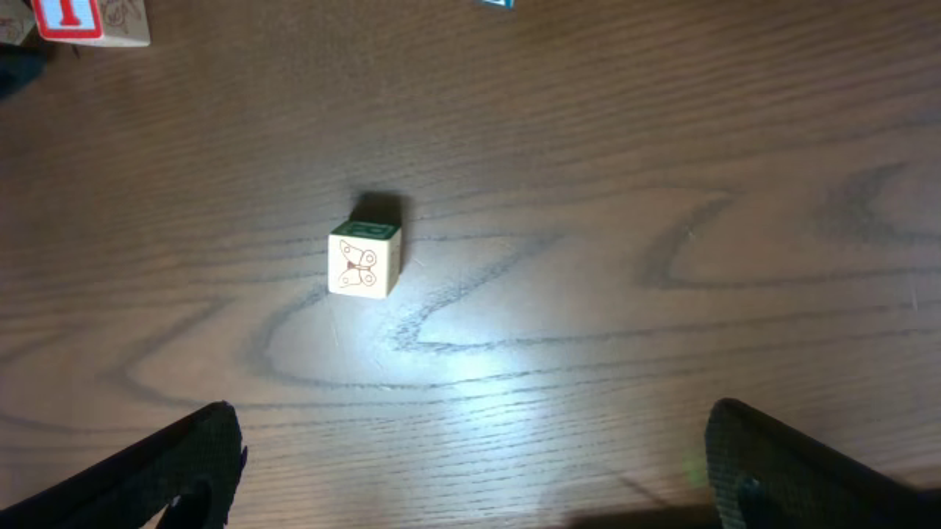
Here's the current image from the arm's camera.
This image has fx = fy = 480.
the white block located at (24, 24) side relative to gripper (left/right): Left
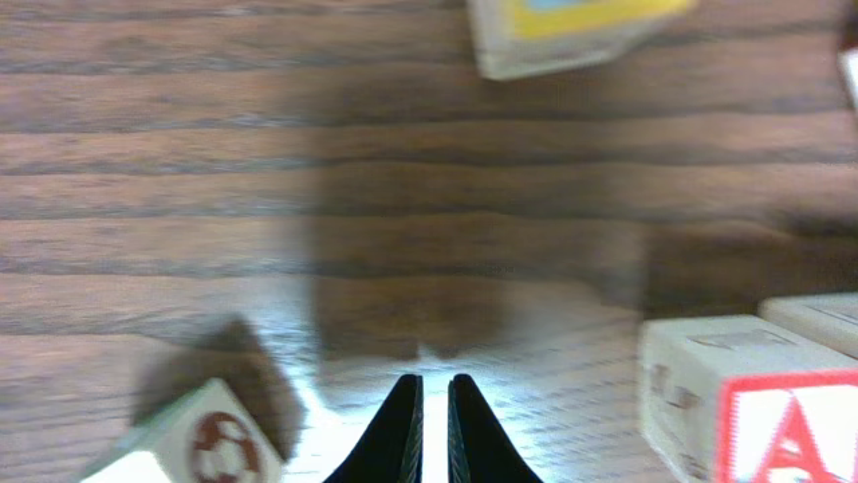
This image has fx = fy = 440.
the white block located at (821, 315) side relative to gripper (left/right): Right
